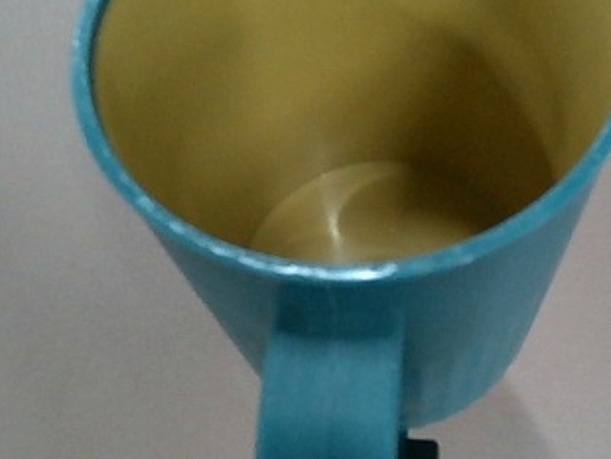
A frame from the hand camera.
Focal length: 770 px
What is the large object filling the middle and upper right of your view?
It is a mug with a handle, teal on the outside and yellowish inside.
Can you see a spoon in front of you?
No, there is no spoon in view.
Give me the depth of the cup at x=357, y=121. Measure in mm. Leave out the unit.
179
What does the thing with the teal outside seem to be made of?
It looks like it is made of smooth plastic or glazed ceramic.
